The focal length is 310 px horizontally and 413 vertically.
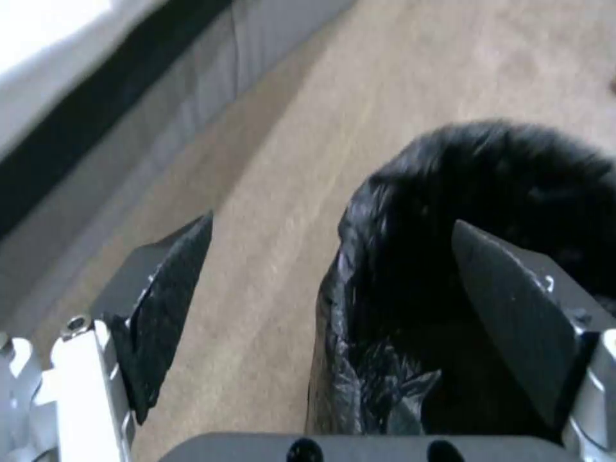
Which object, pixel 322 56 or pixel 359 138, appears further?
pixel 322 56

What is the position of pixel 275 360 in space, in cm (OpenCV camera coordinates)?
(-4.7, 13.4, 42.9)

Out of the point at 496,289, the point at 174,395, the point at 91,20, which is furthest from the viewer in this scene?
the point at 174,395

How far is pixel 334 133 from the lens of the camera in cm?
62.2

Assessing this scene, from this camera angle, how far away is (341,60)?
2.379ft

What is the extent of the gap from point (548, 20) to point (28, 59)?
1127mm

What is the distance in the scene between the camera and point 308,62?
71.4 centimetres

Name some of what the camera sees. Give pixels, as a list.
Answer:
- black liner [398,270]

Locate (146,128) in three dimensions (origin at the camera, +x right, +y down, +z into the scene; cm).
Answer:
(-24.7, -11.6, 46.7)

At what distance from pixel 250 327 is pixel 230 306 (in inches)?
1.50

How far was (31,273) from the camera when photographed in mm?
378

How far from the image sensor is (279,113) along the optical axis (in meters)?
0.635

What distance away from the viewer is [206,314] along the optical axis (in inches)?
17.43

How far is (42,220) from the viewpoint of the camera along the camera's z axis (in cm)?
37.3

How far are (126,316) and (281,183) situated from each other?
0.494 meters

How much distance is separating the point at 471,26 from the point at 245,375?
0.856 m

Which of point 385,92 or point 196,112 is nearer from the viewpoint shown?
point 196,112

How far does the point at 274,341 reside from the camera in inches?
17.31
